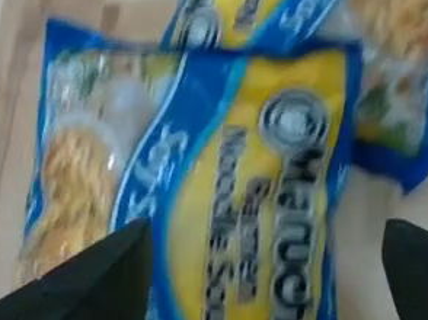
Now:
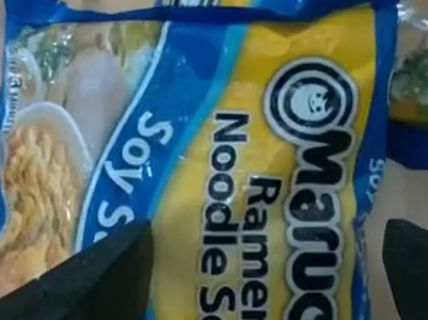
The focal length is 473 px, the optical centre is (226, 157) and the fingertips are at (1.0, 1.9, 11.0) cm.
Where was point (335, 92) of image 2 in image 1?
[313, 115]
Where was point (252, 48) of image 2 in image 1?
[251, 78]
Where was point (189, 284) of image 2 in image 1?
[200, 258]
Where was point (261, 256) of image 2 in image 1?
[254, 238]
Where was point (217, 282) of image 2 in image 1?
[221, 257]
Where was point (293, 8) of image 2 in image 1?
[282, 47]
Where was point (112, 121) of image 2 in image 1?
[140, 131]
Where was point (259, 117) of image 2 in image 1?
[255, 132]
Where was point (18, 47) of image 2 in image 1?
[58, 67]
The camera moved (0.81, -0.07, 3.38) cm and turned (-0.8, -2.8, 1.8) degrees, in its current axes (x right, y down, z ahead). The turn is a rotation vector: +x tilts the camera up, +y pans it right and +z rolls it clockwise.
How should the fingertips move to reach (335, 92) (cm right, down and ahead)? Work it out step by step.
In image 1: (313, 115)
Lens distortion: small
Corrected for the turn = (313, 115) rotated by (0.8, 2.8, -1.8) degrees = (336, 105)
Disparity in y = 105 - 92 = 13 px
Pixels from centre = 105 - 157 = -52 px
Depth = (focal length · move down - pixels from centre · move ahead) / disparity = (473 · (-0.07) - (-52) · 3.38) / 13 = (-33.11 - (-175.76)) / 13 = 142.65 / 13 = 11.0 cm
Right of the camera = (x - centre x) · depth / focal length = (335 - 226) · 11.0 / 473 = 2.5 cm
Down from the camera = (y - centre y) · depth / focal length = (92 - 157) · 11.0 / 473 = -1.5 cm
From the fingertips = (right, down, depth) - fingertips = (2.5, -1.5, 11.0) - (1.0, 1.9, 11.0) = (1.5, -3.4, 0.0) cm
Between the fingers? no
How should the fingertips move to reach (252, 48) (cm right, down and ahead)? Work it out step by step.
In image 1: (251, 78)
Lens distortion: small
Corrected for the turn = (251, 78) rotated by (0.8, 2.8, -1.8) degrees = (272, 70)
Disparity in y = 70 - 48 = 22 px
Pixels from centre = 70 - 157 = -87 px
Depth = (focal length · move down - pixels from centre · move ahead) / disparity = (473 · (-0.07) - (-87) · 3.38) / 22 = (-33.11 - (-294.06)) / 22 = 260.95 / 22 = 11.9 cm
Right of the camera = (x - centre x) · depth / focal length = (252 - 226) · 11.9 / 473 = 0.7 cm
Down from the camera = (y - centre y) · depth / focal length = (48 - 157) · 11.9 / 473 = -2.7 cm
From the fingertips = (right, down, depth) - fingertips = (0.7, -2.7, 11.9) - (1.0, 1.9, 11.0) = (-0.3, -4.6, 0.9) cm
Between the fingers? no
